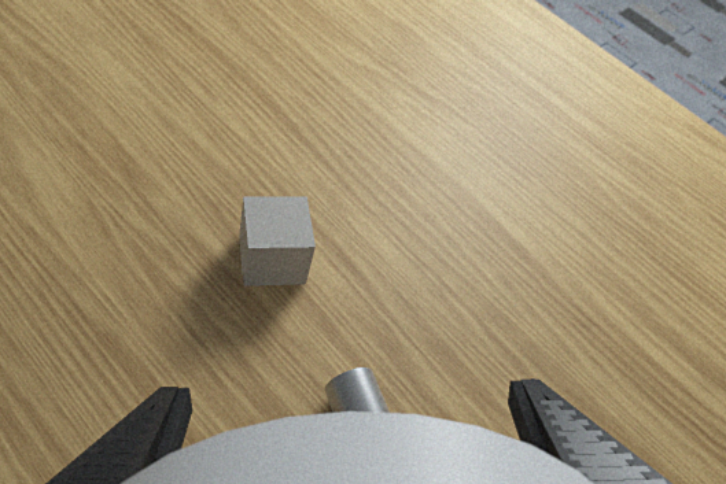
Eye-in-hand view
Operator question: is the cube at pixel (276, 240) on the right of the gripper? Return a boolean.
False
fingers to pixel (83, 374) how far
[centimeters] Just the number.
16.9
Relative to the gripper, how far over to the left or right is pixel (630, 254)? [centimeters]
15.4 to the right
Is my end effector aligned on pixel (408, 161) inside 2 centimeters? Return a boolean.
False
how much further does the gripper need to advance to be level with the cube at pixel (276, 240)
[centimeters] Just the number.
15.2
